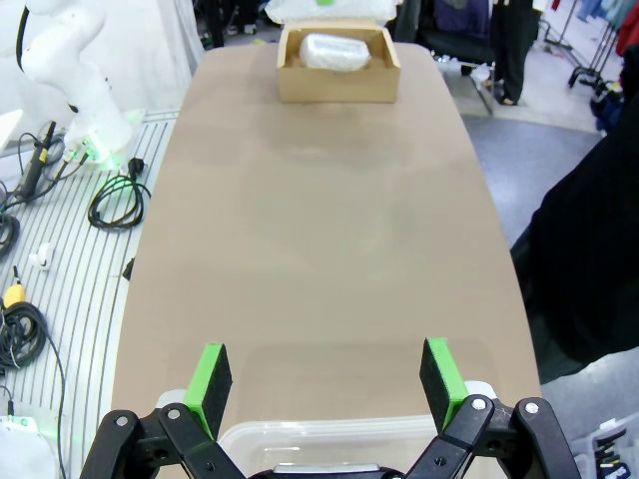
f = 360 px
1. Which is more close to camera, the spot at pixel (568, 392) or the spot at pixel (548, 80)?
The spot at pixel (568, 392).
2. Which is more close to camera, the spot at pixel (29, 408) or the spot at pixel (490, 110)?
The spot at pixel (29, 408).
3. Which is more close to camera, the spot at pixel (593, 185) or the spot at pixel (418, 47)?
The spot at pixel (593, 185).
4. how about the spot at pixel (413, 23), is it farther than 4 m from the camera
Nope.
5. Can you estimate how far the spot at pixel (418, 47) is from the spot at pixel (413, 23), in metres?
~1.36 m.
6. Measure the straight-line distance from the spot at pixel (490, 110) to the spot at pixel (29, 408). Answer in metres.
~2.65 m.
